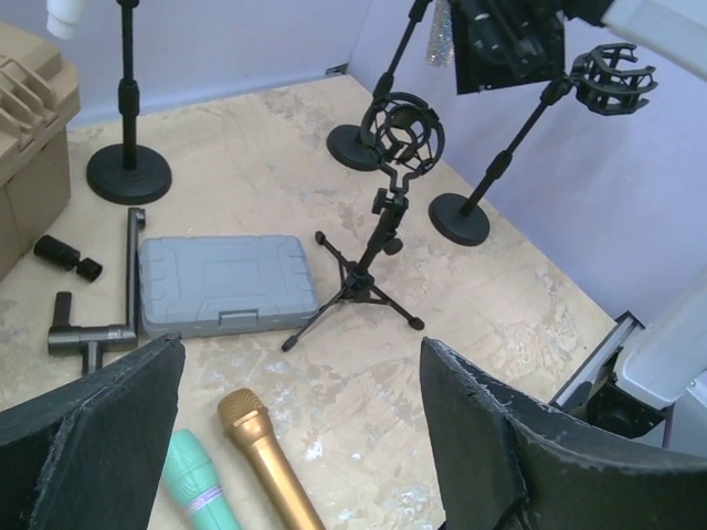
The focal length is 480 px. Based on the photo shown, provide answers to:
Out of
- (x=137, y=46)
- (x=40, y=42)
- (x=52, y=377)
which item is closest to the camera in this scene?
(x=40, y=42)

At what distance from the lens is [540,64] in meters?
0.372

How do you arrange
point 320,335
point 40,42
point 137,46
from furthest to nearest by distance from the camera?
point 137,46 > point 320,335 > point 40,42

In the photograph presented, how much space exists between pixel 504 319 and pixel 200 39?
2.100 feet

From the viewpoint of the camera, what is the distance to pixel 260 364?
540 millimetres

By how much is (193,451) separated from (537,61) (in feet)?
1.430

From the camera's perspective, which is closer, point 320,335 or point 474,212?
point 320,335

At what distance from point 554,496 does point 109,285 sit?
0.560 meters

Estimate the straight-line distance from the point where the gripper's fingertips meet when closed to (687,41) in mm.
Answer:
356

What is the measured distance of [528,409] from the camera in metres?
0.093

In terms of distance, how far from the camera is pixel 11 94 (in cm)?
38.3

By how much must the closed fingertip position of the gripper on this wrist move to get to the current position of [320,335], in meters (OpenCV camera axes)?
(-0.025, 0.062, 0.444)

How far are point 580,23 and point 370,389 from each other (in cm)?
60.3

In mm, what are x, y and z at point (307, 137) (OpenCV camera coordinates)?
(-81, -222, 827)

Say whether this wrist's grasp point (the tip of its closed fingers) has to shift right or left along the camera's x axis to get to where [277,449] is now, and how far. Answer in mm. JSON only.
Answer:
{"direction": "left", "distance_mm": 58}

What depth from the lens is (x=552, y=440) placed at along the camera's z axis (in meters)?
0.076

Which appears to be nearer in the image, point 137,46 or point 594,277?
point 137,46

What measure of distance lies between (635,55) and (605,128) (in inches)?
4.16

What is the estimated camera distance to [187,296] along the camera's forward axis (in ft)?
1.663

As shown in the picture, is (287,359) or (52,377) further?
(287,359)

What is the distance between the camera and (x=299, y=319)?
562 mm

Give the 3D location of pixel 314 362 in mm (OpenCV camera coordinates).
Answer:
(-48, 117, 566)

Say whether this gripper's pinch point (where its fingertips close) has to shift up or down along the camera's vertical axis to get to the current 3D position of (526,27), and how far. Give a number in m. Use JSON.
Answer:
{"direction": "up", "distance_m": 0.201}

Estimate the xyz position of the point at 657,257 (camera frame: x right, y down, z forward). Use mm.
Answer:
(469, -11, 754)

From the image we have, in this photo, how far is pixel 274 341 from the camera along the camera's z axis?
563 mm

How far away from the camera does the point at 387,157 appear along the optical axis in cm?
51.6

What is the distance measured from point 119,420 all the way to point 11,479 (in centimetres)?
3.5
